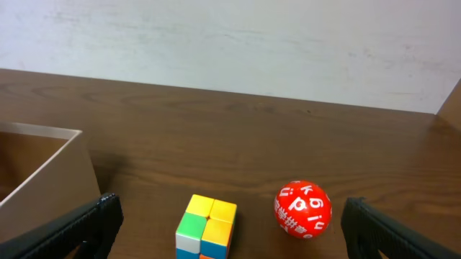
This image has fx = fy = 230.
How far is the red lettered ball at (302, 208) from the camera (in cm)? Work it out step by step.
Physical size ~ 6.0 cm
Edges: (283, 228), (322, 189)
Size in the image = sqrt((322 - 283)**2 + (228 - 189)**2) = 55 px
Distance = focal length * physical size / size in the image = 230 * 6.0 / 55 = 25.1 cm
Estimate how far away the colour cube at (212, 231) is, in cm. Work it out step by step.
Physical size ~ 4.9 cm
Edges: (179, 225), (231, 235)
Size in the image = sqrt((231 - 179)**2 + (235 - 225)**2) = 53 px
Distance = focal length * physical size / size in the image = 230 * 4.9 / 53 = 21.3 cm
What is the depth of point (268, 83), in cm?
59.9
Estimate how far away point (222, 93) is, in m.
0.60
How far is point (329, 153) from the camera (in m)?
0.42
